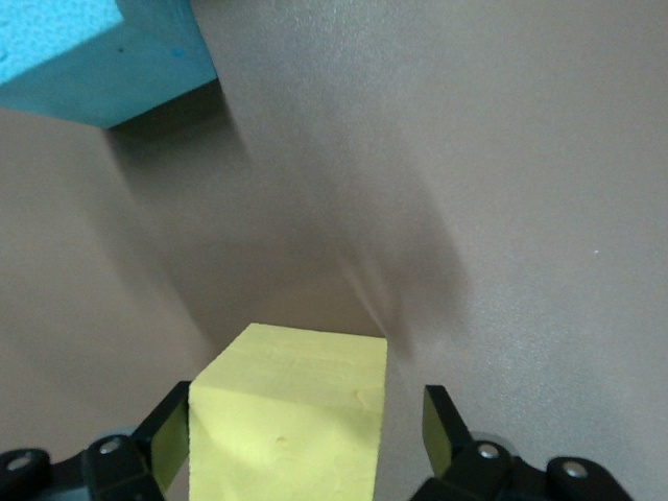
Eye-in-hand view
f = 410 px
The arm's lateral step to align the jaws with the cyan block @ 87,62 is 6.7 cm to the left.
Getting the TCP in line with the yellow block @ 286,407 takes 0.5 cm to the left and 1.8 cm up.
To bring the jaws onto the cyan block @ 87,62 vertically in the wrist view, the gripper should travel 12.5 cm up.
